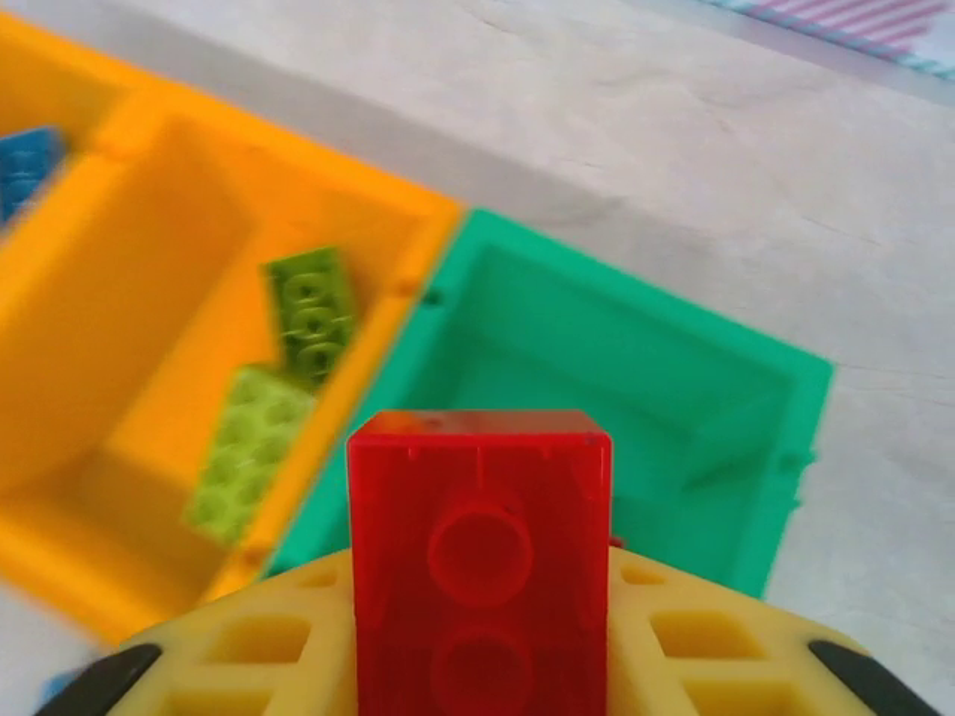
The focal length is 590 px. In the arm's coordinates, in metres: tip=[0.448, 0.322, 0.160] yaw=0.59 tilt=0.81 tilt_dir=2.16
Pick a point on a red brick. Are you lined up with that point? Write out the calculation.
Red brick: at (478, 552)
Where the gripper would land if it went straight down: (479, 581)
Offset right in the image ≈ 0.000 m
Offset up in the image ≈ 0.004 m
Image right, in the arm's axes = (cos(yaw), sin(yaw)) = (cos(0.59), sin(0.59)) = (0.831, 0.556)
Image up, in the arm's axes = (-sin(yaw), cos(yaw)) = (-0.556, 0.831)
Move = offset right · image right + offset up · image up = 0.000 · (0.831, 0.556) + 0.004 · (-0.556, 0.831) = (-0.002, 0.003) m
New position = tip + move = (0.448, 0.322) + (-0.002, 0.003) = (0.446, 0.325) m
Distance to move = √((-0.002)² + 0.003²) = 0.004 m
Lined up (within 0.02 m)? 0.004 < 0.02, so yes
